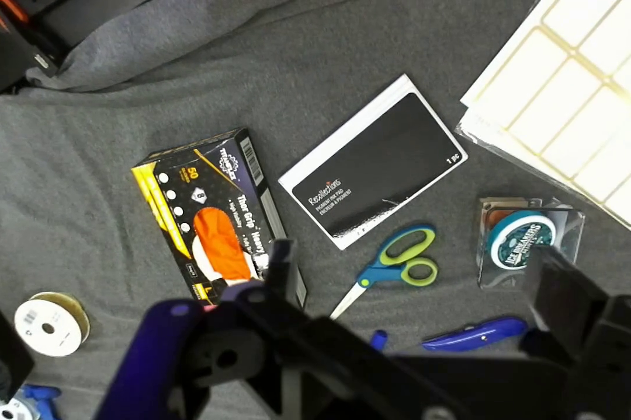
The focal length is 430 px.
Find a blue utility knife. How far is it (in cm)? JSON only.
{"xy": [475, 336], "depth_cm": 59.5}
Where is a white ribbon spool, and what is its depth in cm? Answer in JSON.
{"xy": [49, 328], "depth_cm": 62.4}
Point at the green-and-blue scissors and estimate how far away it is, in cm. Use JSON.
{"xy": [382, 273], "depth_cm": 57.2}
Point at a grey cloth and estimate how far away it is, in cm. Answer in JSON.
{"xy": [137, 111], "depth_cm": 51.7}
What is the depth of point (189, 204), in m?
0.50
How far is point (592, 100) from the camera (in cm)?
48.5
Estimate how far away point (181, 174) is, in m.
0.49
